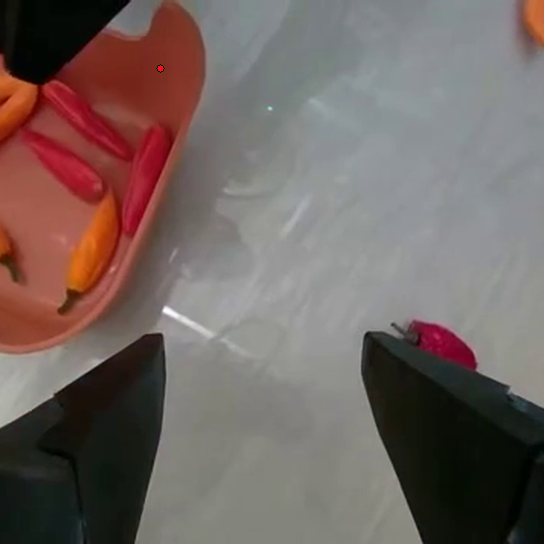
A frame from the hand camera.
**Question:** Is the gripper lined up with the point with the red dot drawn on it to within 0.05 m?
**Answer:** no

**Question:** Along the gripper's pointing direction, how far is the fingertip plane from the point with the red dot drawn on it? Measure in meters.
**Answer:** Estimated 0.136 m.

